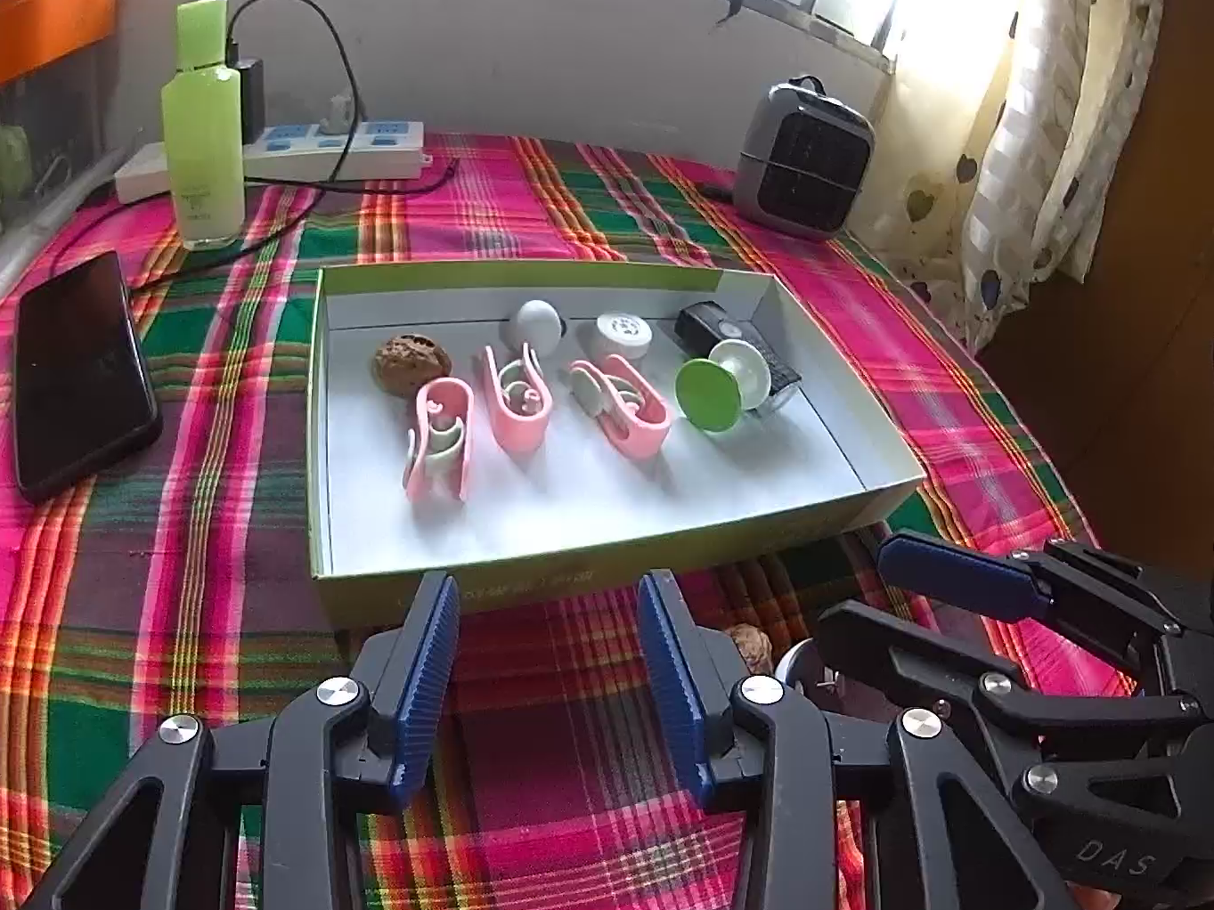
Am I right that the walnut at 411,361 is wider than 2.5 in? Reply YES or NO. NO
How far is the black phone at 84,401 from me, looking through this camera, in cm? ~17.4 cm
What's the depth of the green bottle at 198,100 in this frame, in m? ~0.206 m
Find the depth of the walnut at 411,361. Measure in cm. ~20.0 cm
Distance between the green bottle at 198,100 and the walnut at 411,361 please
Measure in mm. ~205 mm
